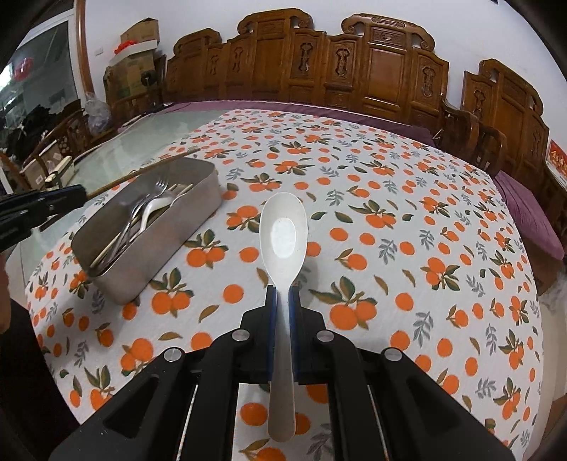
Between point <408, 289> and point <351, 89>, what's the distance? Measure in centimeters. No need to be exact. Around 117 centimeters.
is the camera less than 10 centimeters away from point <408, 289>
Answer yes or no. No.
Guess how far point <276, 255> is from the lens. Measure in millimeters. Around 140 millimeters.
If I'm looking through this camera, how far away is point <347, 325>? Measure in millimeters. Around 177 millimeters.
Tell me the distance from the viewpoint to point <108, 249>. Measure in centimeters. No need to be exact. Around 23 centimeters.
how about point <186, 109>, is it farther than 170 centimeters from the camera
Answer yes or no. No.
